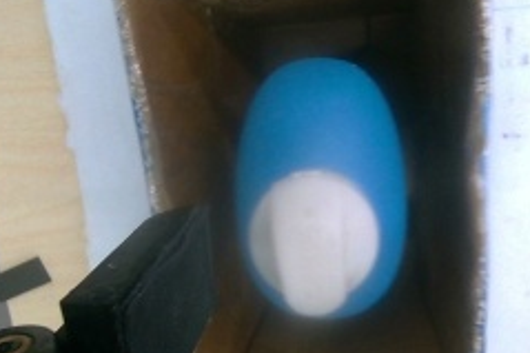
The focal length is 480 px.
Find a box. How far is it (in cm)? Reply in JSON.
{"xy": [242, 3], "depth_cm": 21.2}
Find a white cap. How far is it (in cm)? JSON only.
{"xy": [313, 223], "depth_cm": 13.4}
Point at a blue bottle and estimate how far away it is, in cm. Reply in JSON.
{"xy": [320, 158], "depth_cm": 13.5}
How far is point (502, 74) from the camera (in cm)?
29.5
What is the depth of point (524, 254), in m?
0.318
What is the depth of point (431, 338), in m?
0.202
